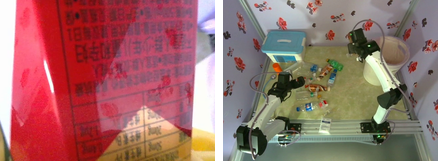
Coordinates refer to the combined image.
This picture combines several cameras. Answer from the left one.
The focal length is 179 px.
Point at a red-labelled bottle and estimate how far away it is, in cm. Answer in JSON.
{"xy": [109, 62], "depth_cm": 4.8}
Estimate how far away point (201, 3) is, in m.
0.484
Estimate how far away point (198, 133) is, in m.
0.071
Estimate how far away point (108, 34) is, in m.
0.047
